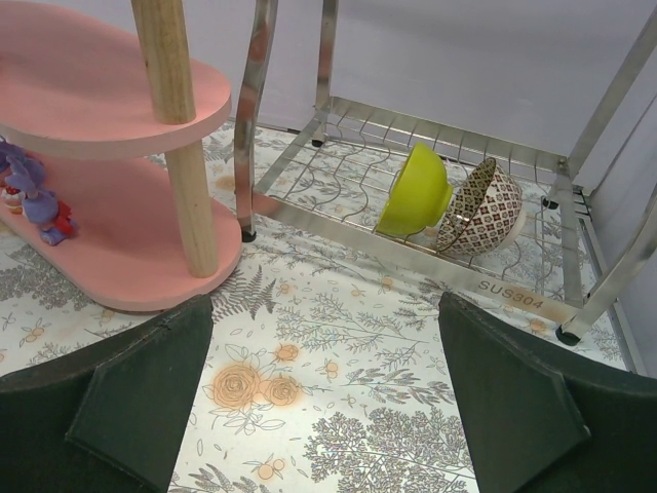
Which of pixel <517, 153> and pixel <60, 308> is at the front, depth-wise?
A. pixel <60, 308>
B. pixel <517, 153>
A
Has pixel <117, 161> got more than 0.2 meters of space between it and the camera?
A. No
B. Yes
B
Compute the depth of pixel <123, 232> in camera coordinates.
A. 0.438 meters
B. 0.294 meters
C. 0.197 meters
A
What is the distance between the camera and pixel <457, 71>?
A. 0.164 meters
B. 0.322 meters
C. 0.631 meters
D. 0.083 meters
C
